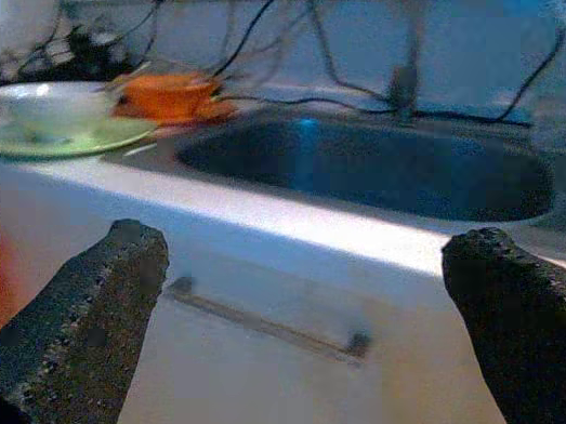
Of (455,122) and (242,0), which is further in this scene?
(242,0)

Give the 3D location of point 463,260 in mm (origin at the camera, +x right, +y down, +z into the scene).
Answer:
(40, 11, 96)

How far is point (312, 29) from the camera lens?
0.78 meters

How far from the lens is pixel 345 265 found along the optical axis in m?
0.32

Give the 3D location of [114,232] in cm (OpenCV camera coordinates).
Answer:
(-3.5, 0.4, 8.8)

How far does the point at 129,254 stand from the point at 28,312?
20mm

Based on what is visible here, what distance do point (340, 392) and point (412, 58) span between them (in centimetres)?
53.0

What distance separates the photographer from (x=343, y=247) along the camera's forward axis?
31.9 centimetres

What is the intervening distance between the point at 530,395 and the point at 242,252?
0.962 ft

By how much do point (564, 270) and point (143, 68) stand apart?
3.496 ft

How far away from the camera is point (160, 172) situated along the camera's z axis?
46.8 centimetres

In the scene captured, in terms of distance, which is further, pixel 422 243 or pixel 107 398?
pixel 422 243

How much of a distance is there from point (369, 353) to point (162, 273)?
281 millimetres

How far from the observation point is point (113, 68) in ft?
3.19

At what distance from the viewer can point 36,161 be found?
49.5 cm

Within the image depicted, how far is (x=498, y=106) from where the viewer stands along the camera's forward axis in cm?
69.6

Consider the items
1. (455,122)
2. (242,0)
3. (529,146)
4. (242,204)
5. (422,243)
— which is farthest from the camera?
(242,0)

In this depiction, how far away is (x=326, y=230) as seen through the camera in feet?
1.13

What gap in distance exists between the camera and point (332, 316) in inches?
13.73

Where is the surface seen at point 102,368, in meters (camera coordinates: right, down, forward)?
(-0.029, 0.025, 0.070)

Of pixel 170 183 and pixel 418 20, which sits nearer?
pixel 170 183

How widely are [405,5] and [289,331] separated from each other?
0.57 meters

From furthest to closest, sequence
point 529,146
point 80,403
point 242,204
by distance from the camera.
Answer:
point 529,146, point 242,204, point 80,403
